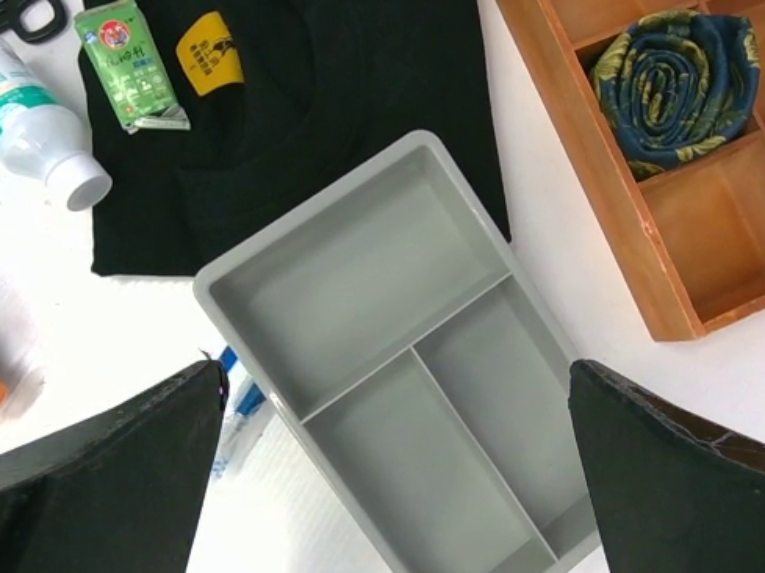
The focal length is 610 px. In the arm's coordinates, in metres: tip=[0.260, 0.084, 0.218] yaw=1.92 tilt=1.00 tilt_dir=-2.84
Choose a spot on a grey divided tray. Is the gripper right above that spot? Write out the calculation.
Grey divided tray: at (384, 315)
Where the gripper would land: (374, 372)
Offset right in the image ≈ 0.006 m
Offset up in the image ≈ 0.032 m
Image right, in the arm's axes = (cos(yaw), sin(yaw)) = (cos(1.92), sin(1.92)) = (-0.342, 0.940)
Image up, in the arm's axes = (-sin(yaw), cos(yaw)) = (-0.940, -0.342)
Move = offset right × image right + offset up × image up = 0.006 × (-0.342, 0.940) + 0.032 × (-0.940, -0.342) = (-0.032, -0.005) m
Target = tip + move = (0.260, 0.084) + (-0.032, -0.005) = (0.228, 0.079) m
Length of the move = √((-0.032)² + (-0.005)²) = 0.032 m
Lined up (within 0.02 m)? 0.032 ≥ 0.02, so no
